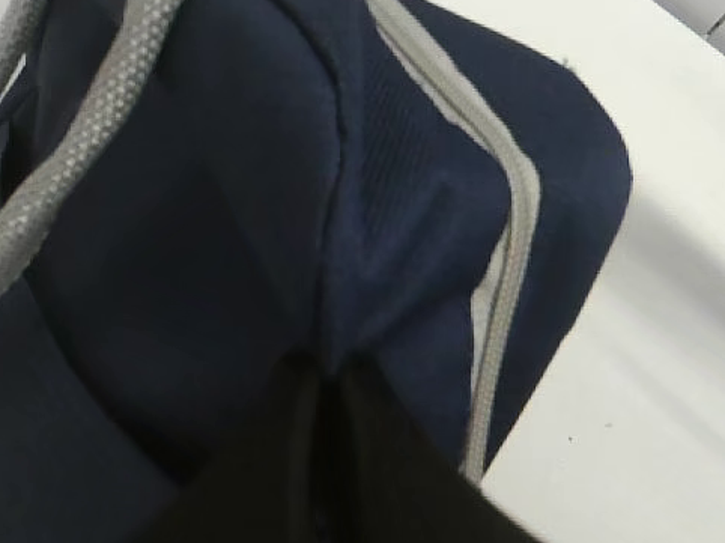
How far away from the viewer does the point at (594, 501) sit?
Approximately 379 millimeters.
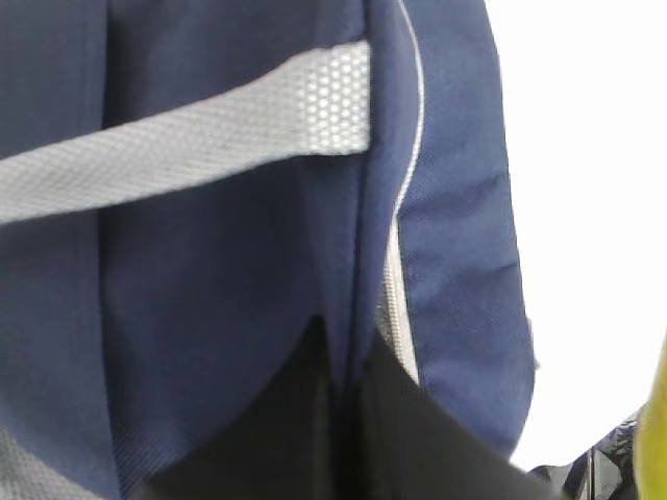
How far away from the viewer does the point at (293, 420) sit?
Approximately 74 millimeters.
